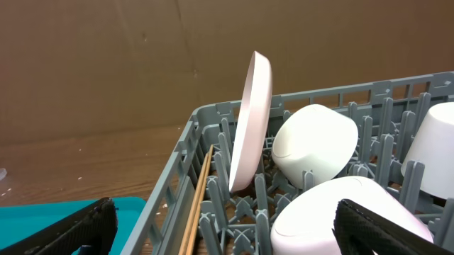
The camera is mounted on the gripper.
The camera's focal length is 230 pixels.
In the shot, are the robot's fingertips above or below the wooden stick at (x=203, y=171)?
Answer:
In the shot, the robot's fingertips are below the wooden stick at (x=203, y=171).
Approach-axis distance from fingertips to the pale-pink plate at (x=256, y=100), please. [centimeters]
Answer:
It's 14.1 centimetres.
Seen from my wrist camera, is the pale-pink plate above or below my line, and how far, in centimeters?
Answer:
Approximately 0.2 centimetres up.
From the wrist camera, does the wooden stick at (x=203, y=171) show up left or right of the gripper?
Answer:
Easy: left.
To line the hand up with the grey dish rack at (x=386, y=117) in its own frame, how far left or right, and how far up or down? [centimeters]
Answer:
You'd move 26.2 centimetres right and 6.9 centimetres down.
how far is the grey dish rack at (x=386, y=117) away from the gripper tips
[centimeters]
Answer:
Something like 38.5 centimetres.
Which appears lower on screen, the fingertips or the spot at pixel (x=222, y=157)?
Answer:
The fingertips are lower in the camera image.
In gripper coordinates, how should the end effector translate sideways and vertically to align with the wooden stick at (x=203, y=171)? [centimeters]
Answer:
The gripper should go 3.7 centimetres left and 15.6 centimetres down.
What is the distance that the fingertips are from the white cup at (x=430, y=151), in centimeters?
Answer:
25.8 centimetres in a straight line.
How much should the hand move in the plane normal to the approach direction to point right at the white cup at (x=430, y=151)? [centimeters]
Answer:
In the tool frame, pointing the fingers straight at the white cup at (x=430, y=151) calls for a shift of 21.4 centimetres right and 5.1 centimetres down.
